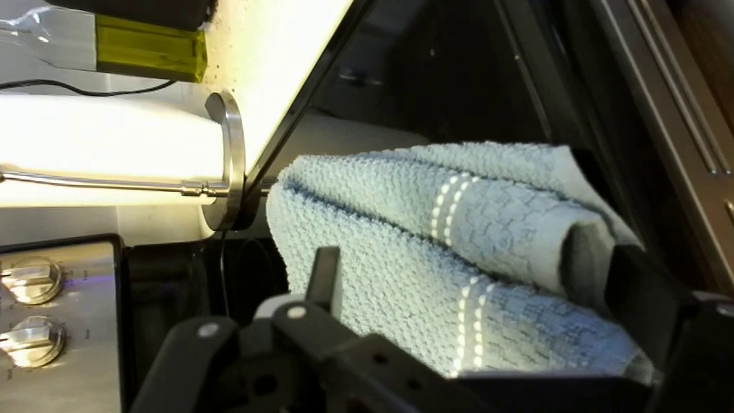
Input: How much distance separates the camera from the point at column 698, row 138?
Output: approx. 22.2 cm
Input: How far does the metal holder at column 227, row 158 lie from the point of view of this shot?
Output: approx. 55.5 cm
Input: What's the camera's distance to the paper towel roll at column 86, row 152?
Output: approx. 50.2 cm
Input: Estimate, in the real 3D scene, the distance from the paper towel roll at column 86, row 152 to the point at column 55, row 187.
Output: approx. 4.4 cm
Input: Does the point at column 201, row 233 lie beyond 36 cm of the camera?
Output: yes
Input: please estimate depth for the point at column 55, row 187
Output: approx. 49.3 cm
